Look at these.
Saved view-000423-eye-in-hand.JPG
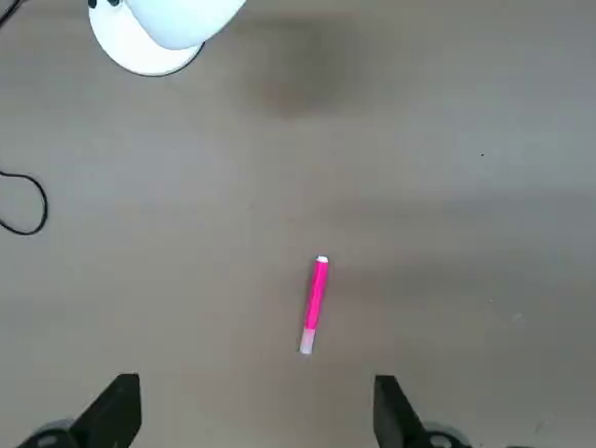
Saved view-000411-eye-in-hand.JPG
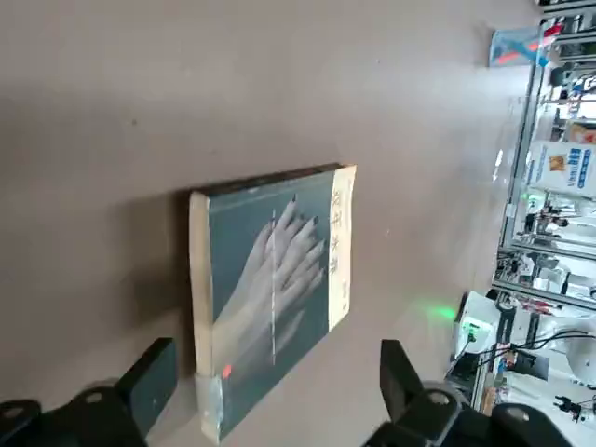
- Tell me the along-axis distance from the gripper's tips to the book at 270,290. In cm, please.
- approx. 10.6 cm
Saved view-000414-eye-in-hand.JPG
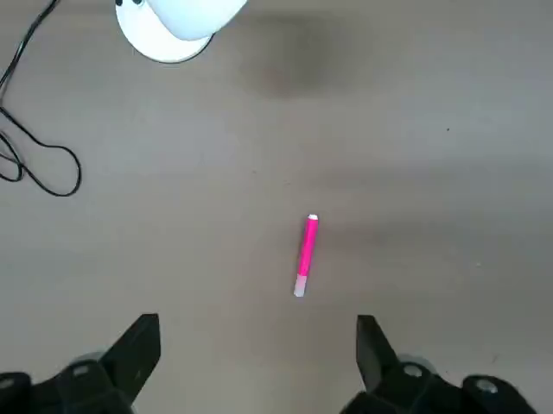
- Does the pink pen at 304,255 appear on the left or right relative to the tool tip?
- right
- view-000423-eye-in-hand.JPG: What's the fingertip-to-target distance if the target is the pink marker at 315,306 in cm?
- approx. 37.0 cm
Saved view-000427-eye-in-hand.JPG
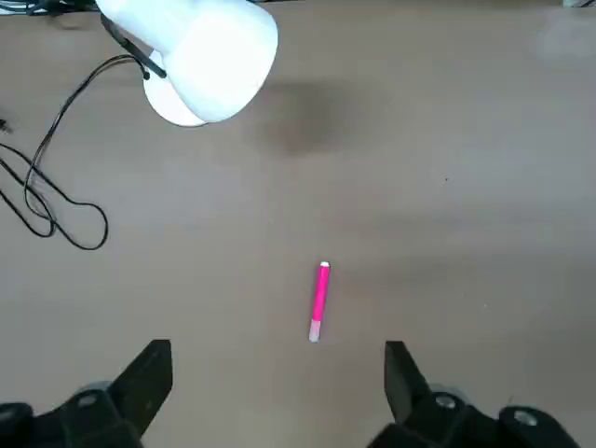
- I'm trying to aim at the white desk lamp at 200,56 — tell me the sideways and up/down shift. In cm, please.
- 7.4 cm left / 17.1 cm up
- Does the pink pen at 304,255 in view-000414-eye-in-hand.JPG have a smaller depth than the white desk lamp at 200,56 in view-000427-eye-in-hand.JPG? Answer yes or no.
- no
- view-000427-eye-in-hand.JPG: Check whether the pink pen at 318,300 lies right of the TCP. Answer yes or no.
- yes
